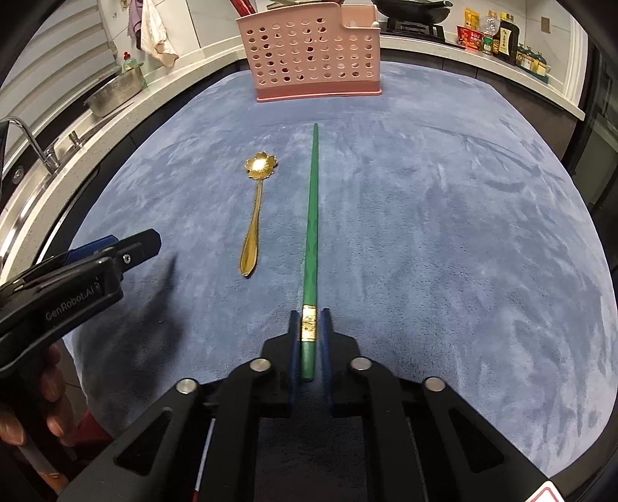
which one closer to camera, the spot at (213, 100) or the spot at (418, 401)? spot at (418, 401)
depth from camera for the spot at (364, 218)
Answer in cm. 15.7
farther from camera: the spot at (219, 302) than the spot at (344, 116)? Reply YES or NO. NO
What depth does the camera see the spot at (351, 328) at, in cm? 12.1
